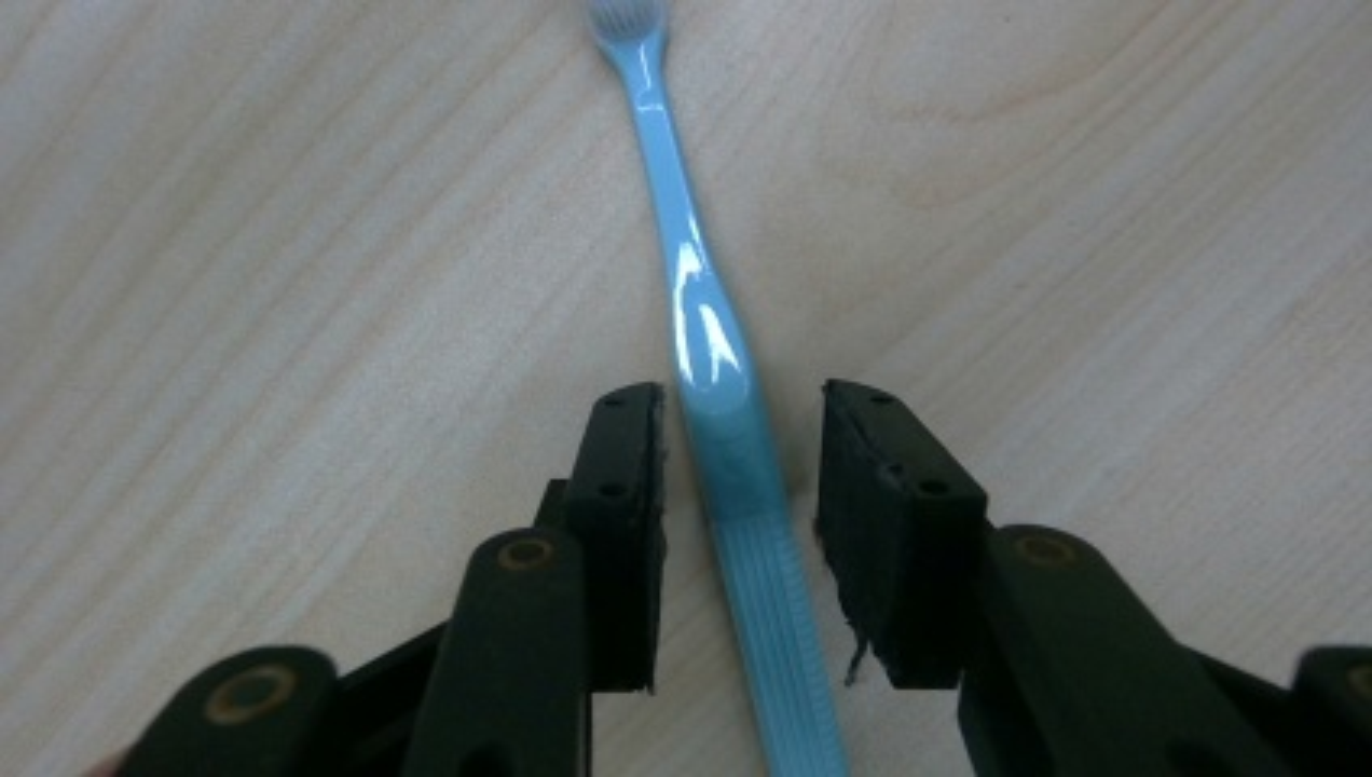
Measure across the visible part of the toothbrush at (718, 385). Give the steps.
Physical size: about 1.2 cm
Edge pixels: (682, 395), (754, 377)
Size in pixels = sqrt((754 - 682)^2 + (395 - 377)^2) = 74 px
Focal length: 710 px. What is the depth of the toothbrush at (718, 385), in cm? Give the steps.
Depth = focal length * physical size / size in pixels = 710 * 1.2 / 74 = 11.5 cm
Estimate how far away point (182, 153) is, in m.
0.12
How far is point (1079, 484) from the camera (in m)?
0.12
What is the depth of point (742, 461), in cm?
10.6
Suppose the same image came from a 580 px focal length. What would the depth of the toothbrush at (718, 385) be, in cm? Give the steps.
Depth = focal length * physical size / size in pixels = 580 * 1.2 / 74 = 9.4 cm
